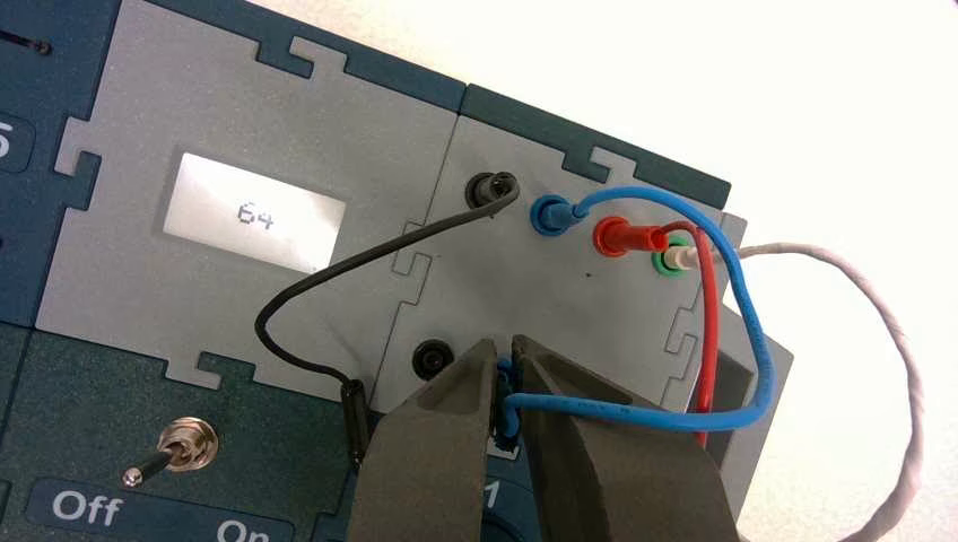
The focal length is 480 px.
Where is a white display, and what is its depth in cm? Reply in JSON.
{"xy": [237, 211], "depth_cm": 14.7}
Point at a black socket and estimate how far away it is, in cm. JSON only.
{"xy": [434, 356], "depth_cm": 15.8}
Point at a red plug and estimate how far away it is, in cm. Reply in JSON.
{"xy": [620, 237], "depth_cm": 15.4}
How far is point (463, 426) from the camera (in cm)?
8.3
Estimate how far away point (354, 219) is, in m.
0.152
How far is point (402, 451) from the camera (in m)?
0.074
